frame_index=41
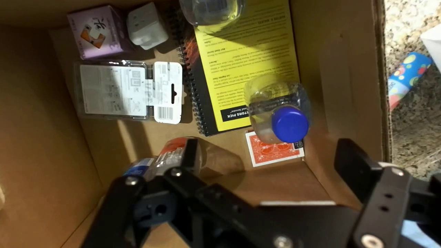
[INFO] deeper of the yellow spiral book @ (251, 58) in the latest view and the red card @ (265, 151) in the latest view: the red card
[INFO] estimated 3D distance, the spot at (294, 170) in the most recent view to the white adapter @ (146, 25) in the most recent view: 325 mm
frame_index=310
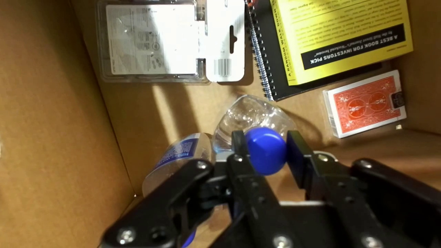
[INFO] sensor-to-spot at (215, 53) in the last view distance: 306 mm
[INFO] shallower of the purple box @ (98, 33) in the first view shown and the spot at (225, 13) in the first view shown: the spot at (225, 13) in the first view shown
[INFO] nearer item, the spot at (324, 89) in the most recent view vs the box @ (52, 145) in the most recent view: the box @ (52, 145) in the most recent view
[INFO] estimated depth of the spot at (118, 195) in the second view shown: 308 mm
